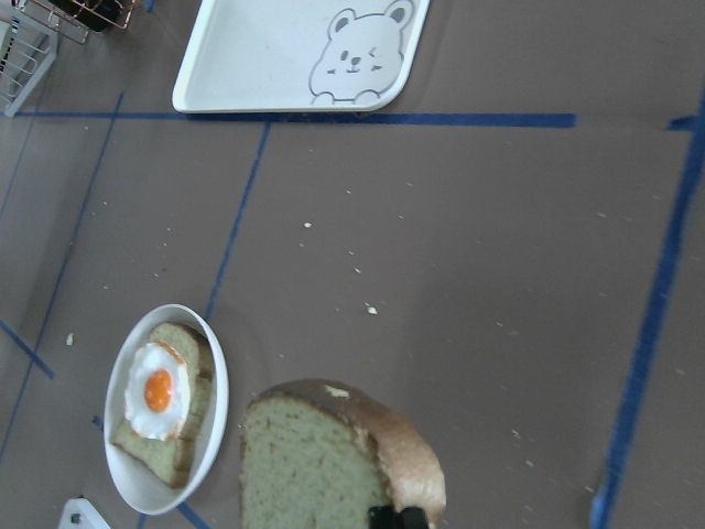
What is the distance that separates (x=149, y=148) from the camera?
26.45 inches

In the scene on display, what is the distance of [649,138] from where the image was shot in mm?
298

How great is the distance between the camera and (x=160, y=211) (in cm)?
61.6

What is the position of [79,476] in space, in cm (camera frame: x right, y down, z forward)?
(-31.8, 25.0, 59.0)

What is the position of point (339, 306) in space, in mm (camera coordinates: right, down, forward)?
(-10, 36, 410)

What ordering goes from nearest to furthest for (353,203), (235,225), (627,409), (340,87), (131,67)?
(627,409) < (353,203) < (340,87) < (235,225) < (131,67)

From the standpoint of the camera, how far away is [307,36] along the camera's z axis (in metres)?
0.514

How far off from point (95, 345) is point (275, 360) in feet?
1.068

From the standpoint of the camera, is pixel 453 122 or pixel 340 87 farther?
pixel 340 87

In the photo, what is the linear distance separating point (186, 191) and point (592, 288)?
0.454m

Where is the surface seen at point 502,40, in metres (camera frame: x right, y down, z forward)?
(0.111, -0.164, 0.375)

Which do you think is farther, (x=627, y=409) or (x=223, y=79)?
(x=223, y=79)

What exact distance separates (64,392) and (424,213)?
54.9cm

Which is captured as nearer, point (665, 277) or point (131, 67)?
point (665, 277)

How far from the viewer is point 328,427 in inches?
6.22

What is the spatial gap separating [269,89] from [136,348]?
1.013 feet

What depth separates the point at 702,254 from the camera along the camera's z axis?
0.882ft

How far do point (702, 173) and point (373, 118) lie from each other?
0.247 m

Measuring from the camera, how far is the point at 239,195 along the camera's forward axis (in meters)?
0.527

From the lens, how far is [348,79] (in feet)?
1.525

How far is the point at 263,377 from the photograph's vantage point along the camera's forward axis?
444 millimetres

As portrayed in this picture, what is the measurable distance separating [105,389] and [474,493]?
467mm

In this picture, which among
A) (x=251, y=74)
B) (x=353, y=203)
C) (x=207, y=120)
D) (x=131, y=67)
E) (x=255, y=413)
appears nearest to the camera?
(x=255, y=413)
